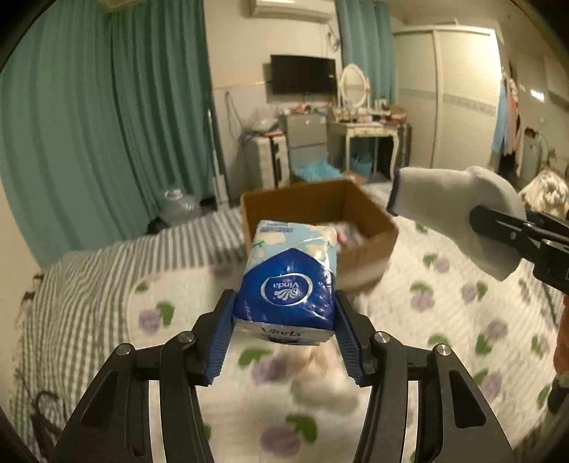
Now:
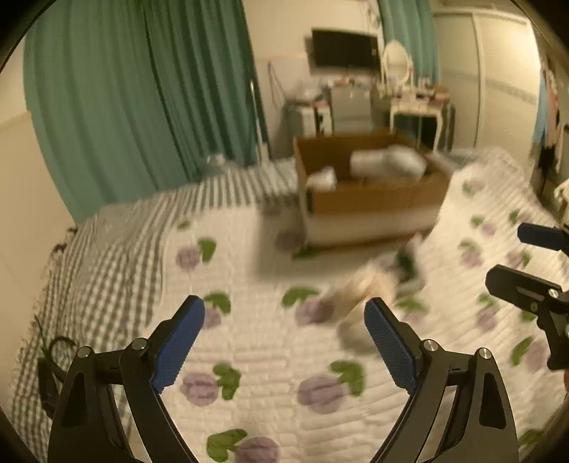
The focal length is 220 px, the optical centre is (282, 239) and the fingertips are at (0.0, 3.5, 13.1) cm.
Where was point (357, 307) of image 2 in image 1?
[305, 368]
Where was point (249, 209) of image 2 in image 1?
[201, 269]
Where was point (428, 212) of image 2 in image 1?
[375, 266]
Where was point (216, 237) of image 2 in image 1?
[173, 301]
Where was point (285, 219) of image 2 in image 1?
[236, 277]
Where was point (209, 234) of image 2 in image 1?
[167, 298]
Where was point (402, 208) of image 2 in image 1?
[347, 271]
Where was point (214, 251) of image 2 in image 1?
[173, 315]
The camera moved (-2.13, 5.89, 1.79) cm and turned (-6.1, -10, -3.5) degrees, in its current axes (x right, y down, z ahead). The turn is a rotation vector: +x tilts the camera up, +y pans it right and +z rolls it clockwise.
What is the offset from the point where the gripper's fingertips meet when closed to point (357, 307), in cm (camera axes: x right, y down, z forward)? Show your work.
In image 1: (305, 368)
Lens distortion: too large to triangulate
Estimated depth ≈ 21.9 cm
Right of the camera ≈ 8.1 cm
Down from the camera ≈ 7.3 cm
Offset = (right, down, depth) − fingertips = (8.1, 7.3, 21.9) − (0.0, 3.5, 13.1) = (8.1, 3.8, 8.8) cm
Between the fingers? no
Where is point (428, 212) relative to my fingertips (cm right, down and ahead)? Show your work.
In image 1: (375, 266)
Lens distortion: too large to triangulate
Estimated depth ≈ 26.7 cm
Right of the camera ≈ 21.4 cm
Down from the camera ≈ -3.9 cm
Offset = (right, down, depth) − fingertips = (21.4, -3.9, 26.7) − (0.0, 3.5, 13.1) = (21.4, -7.4, 13.6) cm
Between the fingers? no
